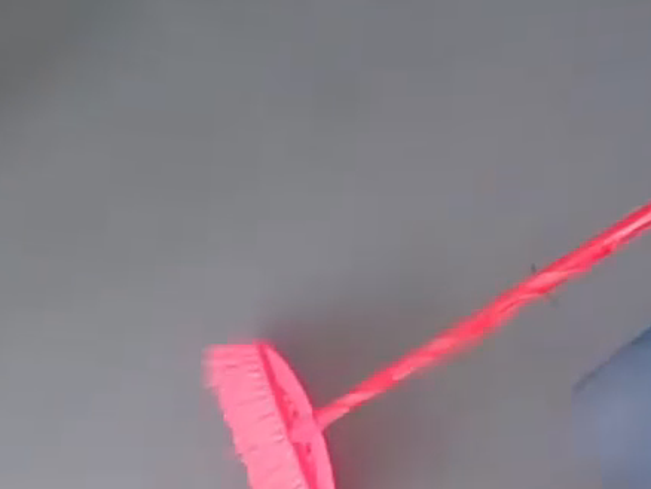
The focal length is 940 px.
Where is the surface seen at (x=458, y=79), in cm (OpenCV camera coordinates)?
(27.5, -34.1, 191.9)

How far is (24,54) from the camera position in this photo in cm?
168.7

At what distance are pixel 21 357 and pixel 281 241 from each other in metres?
0.60

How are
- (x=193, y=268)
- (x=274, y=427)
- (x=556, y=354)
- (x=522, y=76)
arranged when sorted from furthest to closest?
(x=193, y=268) > (x=522, y=76) > (x=274, y=427) > (x=556, y=354)

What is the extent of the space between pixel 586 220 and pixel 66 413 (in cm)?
123.7

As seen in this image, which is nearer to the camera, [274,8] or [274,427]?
[274,427]

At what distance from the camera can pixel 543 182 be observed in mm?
2057

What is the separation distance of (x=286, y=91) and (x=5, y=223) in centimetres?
61.1

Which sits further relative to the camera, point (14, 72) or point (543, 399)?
point (14, 72)

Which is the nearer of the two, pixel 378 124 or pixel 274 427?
pixel 274 427

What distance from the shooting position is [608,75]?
186.1 centimetres

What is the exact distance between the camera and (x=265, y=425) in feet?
4.12

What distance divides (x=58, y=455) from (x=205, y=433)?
1.057ft

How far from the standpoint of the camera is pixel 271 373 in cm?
125.1

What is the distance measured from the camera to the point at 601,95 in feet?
6.25

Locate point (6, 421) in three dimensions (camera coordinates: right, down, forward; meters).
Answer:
(-0.675, 0.378, 2.093)

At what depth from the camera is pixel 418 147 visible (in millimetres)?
2024

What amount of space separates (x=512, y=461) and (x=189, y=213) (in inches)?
42.13

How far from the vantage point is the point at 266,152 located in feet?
6.53

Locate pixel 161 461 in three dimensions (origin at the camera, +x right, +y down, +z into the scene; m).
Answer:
(-0.375, 0.501, 2.223)

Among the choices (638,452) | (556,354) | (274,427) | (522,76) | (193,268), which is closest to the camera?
(638,452)

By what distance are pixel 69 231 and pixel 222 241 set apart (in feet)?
1.04

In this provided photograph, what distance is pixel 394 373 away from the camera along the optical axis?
1.08 metres
